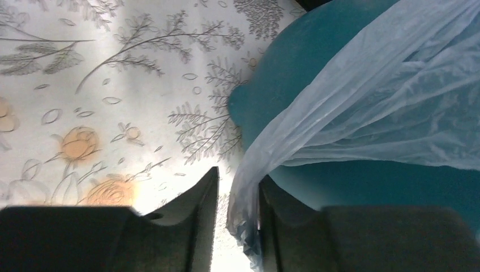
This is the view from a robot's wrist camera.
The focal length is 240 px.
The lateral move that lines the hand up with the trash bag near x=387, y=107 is 6 centimetres to the right.
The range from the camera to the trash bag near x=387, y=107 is 10 centimetres.
